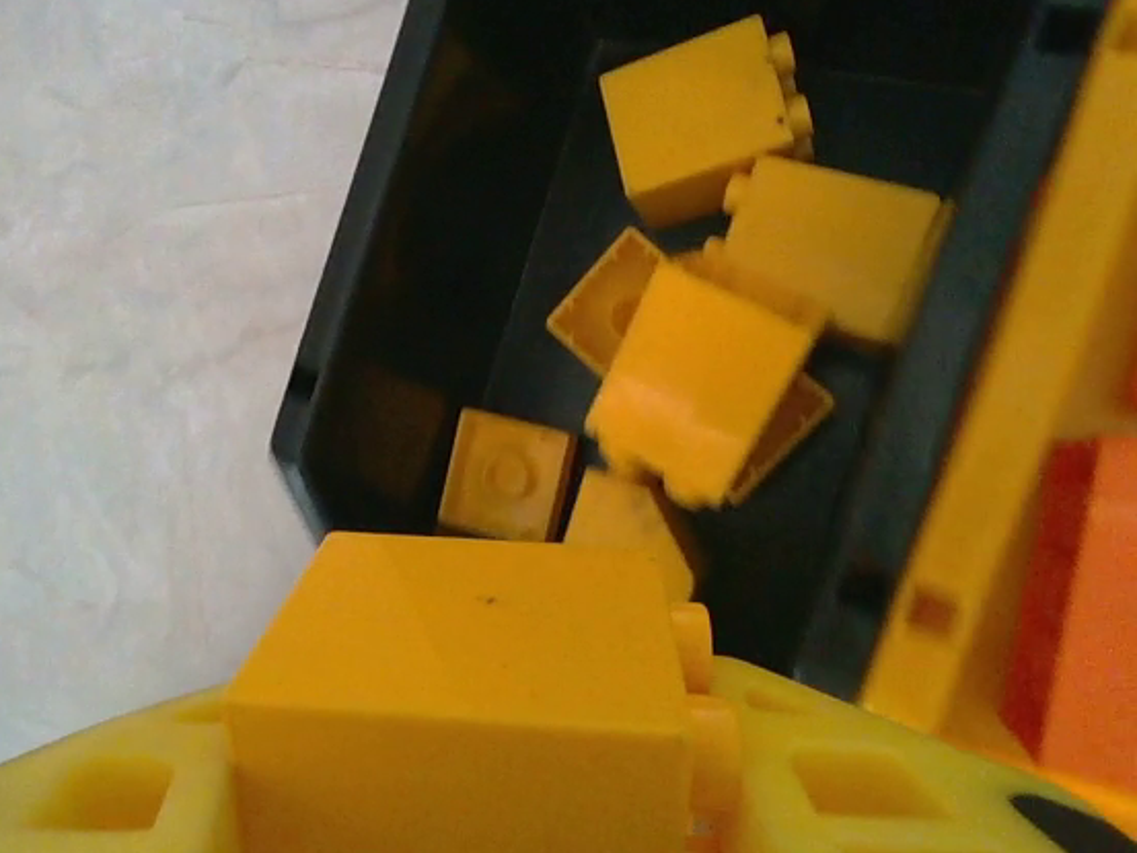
Operator: Width of the yellow brick at (x=706, y=105) greater than 0.03 m? True or false?
Robot: true
Operator: What's the depth of the black open-top plastic bin in this frame?
Robot: approx. 0.170 m
Operator: depth of the yellow brick at (x=706, y=105)
Robot: approx. 0.184 m
